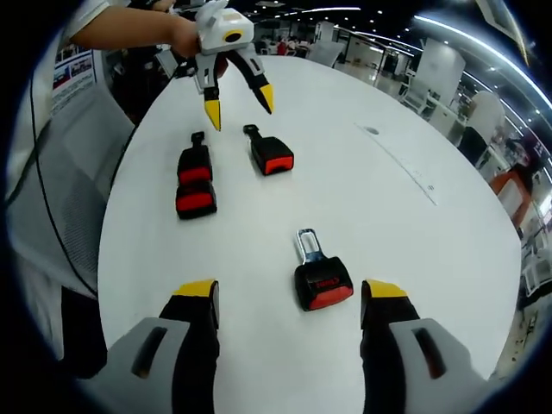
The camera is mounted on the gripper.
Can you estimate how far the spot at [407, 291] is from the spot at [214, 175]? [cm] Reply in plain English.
Measured in 3D, the distance from the spot at [214, 175] to the spot at [407, 291] is 34.1 cm.

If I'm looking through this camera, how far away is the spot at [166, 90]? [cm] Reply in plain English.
The camera is separated from the spot at [166, 90] by 63.5 cm.

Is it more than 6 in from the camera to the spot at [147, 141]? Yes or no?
Yes.

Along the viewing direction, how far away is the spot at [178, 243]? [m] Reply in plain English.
The spot at [178, 243] is at a depth of 0.201 m.

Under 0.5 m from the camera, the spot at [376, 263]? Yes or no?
Yes.

